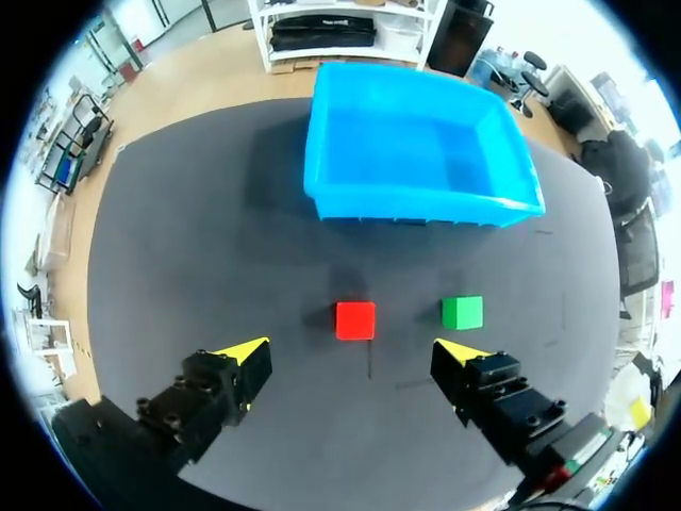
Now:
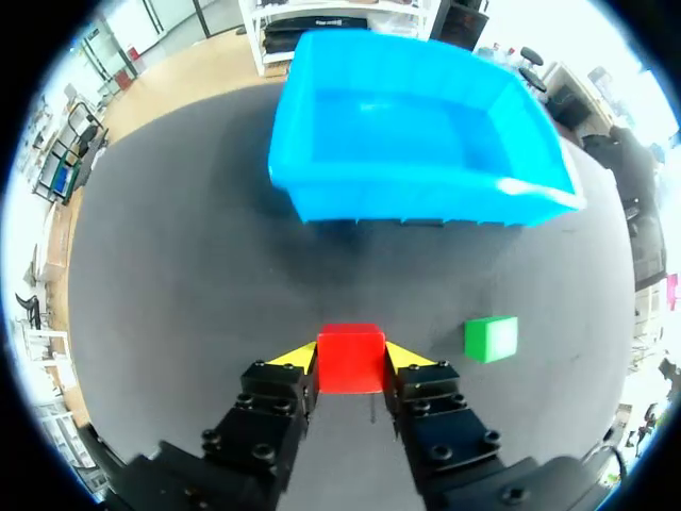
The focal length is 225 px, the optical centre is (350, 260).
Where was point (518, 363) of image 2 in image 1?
[489, 336]
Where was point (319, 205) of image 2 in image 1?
[335, 208]
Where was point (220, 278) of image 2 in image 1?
[252, 261]
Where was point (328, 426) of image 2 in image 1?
[334, 380]
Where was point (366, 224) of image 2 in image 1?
[368, 222]
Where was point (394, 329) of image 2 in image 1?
[388, 304]
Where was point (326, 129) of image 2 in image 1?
[337, 145]
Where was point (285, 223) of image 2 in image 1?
[306, 219]
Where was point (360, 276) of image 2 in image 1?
[362, 261]
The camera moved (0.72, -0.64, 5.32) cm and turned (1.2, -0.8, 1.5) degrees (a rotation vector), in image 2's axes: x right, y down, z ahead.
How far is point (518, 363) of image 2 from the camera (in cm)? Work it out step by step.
In image 1: (489, 336)
Lens distortion: too large to triangulate
Estimated depth ≈ 14.6 cm
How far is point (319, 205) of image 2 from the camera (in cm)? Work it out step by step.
In image 1: (335, 208)
Lens distortion: small
With the camera's turn undone = (335, 208) rotated by (-1.2, 0.8, -1.5) degrees = (337, 213)
Shift in x = 337 - 319 = 18 px
Pixels from centre = 337 - 350 = -13 px
Depth = (focal length · move right - pixels from centre · move ahead) / shift = (225 · 0.72 - (-13) · 5.32) / 18 = (162 - (-69.16)) / 18 = 231.16 / 18 = 12.8 cm
